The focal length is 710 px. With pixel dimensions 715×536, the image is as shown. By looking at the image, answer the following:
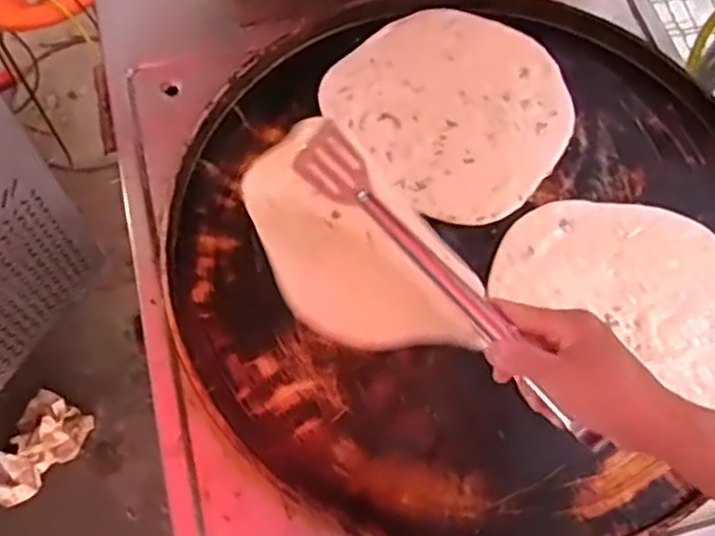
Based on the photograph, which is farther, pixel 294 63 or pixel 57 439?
pixel 57 439

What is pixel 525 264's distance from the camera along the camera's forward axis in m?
0.674

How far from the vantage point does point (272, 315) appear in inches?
25.48

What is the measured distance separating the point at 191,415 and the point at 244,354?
0.076 metres

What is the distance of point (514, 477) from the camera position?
603 millimetres

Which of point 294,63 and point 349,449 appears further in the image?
point 294,63

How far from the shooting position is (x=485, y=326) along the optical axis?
0.489 metres

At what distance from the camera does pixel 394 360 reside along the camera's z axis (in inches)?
24.90

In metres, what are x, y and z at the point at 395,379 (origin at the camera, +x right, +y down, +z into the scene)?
(0.033, 0.098, 0.628)

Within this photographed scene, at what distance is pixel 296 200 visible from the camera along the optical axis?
1.797ft

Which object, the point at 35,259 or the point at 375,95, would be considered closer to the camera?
the point at 375,95

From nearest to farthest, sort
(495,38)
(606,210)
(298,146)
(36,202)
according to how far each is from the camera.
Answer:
(298,146) < (606,210) < (495,38) < (36,202)

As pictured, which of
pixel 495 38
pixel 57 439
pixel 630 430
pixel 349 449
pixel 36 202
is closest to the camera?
pixel 630 430

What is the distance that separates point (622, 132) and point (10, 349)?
93.3 cm

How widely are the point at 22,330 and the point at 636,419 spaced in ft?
3.181

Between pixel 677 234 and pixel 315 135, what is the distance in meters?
0.378

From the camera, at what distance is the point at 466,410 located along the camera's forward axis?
0.621 meters

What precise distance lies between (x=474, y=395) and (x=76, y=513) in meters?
0.923

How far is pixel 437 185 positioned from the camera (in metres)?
0.709

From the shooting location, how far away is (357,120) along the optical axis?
72.5cm

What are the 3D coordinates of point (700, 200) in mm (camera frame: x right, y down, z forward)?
(338, -67, 705)

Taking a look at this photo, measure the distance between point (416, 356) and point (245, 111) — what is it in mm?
310

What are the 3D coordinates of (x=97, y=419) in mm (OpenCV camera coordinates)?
(-471, 274, 1294)
